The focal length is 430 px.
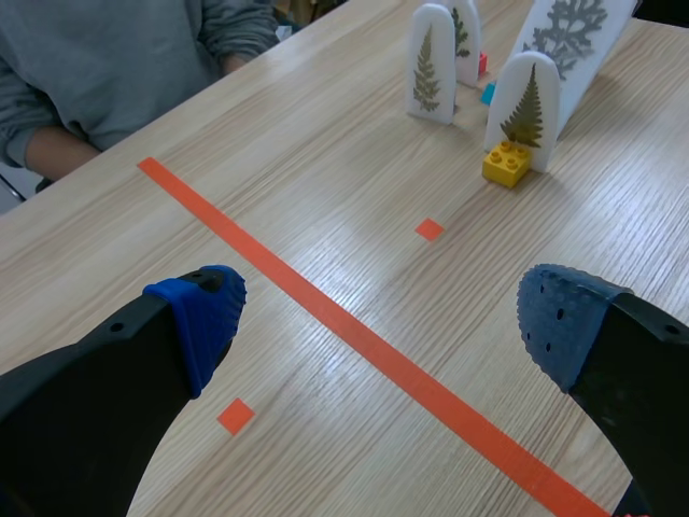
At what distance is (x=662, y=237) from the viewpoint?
0.332 metres

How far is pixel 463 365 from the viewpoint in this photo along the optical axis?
296mm

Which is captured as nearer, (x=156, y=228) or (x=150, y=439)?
(x=150, y=439)

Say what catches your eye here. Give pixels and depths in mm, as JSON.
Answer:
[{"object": "grey lobed leaf", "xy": [571, 27], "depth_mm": 385}, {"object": "small red brick", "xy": [481, 66], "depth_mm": 494}, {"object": "green fern leaf", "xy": [524, 108], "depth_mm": 359}]

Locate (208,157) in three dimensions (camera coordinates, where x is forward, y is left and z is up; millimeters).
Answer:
(483, 160, 126)

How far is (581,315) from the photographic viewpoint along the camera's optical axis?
0.309ft

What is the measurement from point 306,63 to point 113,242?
1.142ft

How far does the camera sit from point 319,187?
0.426 metres

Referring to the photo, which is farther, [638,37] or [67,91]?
[67,91]

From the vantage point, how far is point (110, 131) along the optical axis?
0.691 m

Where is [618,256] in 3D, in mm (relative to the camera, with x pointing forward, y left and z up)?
(328, -212, 9)

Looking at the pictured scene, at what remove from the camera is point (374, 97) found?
0.505 metres

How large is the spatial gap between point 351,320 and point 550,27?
337 mm

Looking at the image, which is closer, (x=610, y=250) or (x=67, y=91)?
(x=610, y=250)

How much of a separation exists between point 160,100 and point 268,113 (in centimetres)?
29.1

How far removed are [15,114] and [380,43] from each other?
1.829 feet

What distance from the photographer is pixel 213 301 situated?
0.105m

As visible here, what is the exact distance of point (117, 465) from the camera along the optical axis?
0.079m
